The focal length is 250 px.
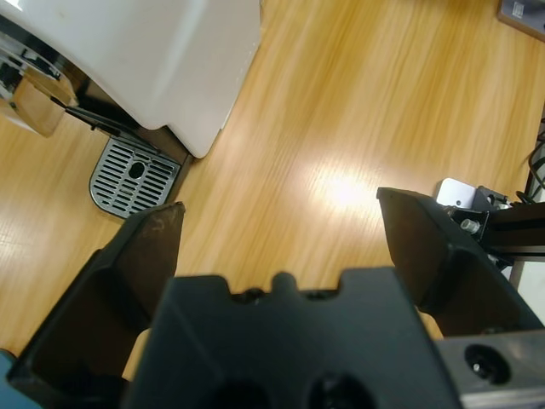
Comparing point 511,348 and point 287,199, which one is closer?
point 511,348

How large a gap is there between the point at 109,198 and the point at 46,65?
165 millimetres

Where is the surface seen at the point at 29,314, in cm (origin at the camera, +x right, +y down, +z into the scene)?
(-28.1, 10.6, 27.7)

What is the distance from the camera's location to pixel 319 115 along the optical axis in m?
0.314

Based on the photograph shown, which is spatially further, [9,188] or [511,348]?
[9,188]

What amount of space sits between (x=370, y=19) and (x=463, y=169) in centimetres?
23.0

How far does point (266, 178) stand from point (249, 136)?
56mm

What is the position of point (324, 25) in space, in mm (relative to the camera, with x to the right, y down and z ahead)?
(61, -254, 328)

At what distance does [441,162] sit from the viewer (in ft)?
1.026

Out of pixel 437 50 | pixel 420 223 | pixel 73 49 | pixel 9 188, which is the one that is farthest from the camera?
pixel 437 50

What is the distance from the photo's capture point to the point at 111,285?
0.244ft

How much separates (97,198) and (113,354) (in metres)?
0.248

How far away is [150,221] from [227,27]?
21.6cm

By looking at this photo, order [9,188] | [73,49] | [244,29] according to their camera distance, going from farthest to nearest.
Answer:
[9,188] → [244,29] → [73,49]

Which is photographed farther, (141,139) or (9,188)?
(9,188)

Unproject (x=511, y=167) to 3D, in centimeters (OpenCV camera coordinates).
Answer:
(29.5, -6.8, 31.5)

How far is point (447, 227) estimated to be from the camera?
0.080 meters

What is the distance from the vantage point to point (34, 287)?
28.1cm

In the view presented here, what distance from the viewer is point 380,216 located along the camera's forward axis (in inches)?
11.94

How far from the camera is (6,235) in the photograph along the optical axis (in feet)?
0.937

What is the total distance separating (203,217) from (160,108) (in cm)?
13.7

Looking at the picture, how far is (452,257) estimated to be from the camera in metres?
0.074

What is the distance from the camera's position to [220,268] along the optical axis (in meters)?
0.291
